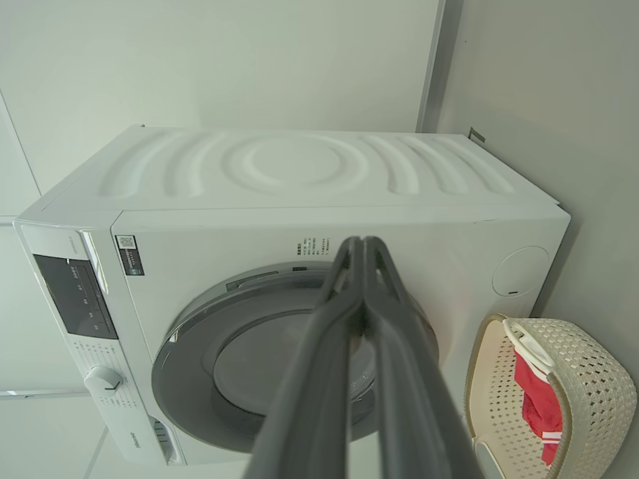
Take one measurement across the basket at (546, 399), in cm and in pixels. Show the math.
Actual size ≈ 27.6 cm
Edges: (465, 393), (635, 407)
Size in the image = √((635 − 465)² + (407 − 393)²) = 171 px
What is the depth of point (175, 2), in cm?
79.7
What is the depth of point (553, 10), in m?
0.63
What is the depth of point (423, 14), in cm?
86.7
